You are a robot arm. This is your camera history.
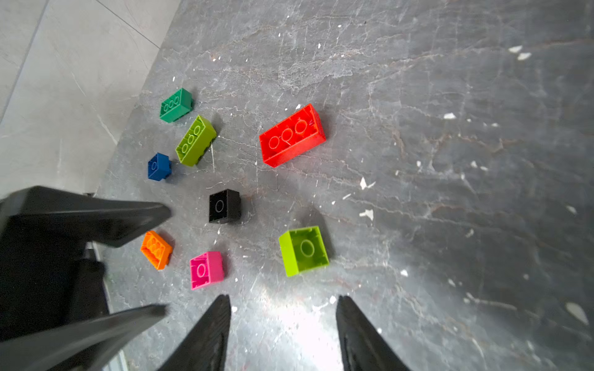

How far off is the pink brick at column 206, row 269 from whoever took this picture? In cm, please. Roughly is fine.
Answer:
23 centimetres
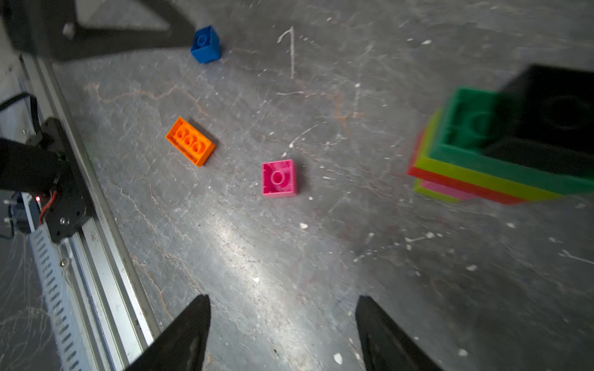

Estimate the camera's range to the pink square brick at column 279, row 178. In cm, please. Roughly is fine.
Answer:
21 centimetres
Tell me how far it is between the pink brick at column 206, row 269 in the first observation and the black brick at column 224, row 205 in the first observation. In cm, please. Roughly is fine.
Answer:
7 centimetres
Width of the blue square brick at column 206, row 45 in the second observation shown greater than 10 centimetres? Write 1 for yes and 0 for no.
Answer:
0
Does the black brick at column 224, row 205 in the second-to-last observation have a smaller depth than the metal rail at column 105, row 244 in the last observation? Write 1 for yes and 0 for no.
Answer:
1
